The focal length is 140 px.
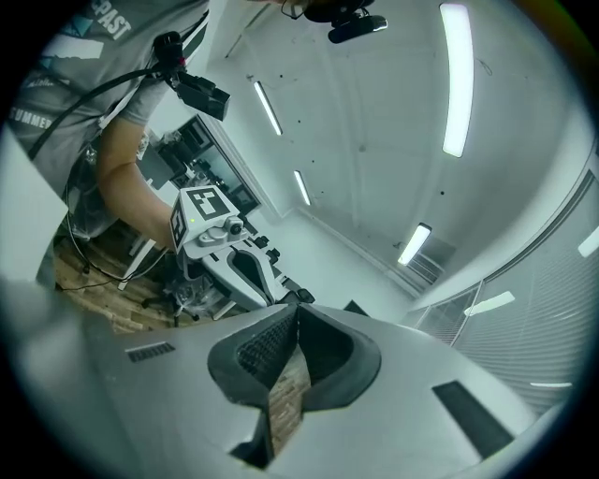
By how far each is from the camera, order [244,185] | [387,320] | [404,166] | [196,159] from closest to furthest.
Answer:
[404,166] < [387,320] < [196,159] < [244,185]

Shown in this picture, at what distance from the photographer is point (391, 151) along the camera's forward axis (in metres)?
1.74

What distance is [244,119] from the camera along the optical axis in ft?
10.43

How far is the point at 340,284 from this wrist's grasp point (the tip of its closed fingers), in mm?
3981

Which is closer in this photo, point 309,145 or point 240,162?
point 309,145

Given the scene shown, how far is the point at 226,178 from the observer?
165.02 inches

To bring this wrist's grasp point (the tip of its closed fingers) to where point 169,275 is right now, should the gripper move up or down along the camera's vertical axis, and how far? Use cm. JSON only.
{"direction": "down", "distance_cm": 26.2}

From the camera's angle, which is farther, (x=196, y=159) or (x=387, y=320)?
(x=196, y=159)

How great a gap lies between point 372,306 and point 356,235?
2010mm

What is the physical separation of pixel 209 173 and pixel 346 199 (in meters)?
4.20

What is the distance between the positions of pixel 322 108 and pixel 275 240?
439.4cm

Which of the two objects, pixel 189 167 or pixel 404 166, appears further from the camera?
pixel 189 167

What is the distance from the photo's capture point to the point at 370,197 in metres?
2.86

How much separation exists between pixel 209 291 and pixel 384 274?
151.28 inches

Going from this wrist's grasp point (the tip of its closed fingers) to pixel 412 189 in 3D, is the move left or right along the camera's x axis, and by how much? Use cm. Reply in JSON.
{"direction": "right", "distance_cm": 191.5}

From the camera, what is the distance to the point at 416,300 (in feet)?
8.58

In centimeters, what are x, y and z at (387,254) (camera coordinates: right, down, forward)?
(230.3, 41.6, 328.7)

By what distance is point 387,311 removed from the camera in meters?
2.87

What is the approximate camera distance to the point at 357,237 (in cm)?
392.6

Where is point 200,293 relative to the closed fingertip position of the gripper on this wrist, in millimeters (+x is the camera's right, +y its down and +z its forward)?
(-776, 394, 857)

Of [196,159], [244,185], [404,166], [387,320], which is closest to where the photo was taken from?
[404,166]

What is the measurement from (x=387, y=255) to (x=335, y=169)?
8.309ft

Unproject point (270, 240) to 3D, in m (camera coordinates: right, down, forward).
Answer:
(-1.066, 0.117, 5.487)

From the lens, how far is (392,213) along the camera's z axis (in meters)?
2.62

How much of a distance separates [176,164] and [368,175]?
3.27m

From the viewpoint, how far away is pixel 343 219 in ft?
14.34

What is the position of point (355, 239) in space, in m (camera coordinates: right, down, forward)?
(1.609, 0.057, 3.802)
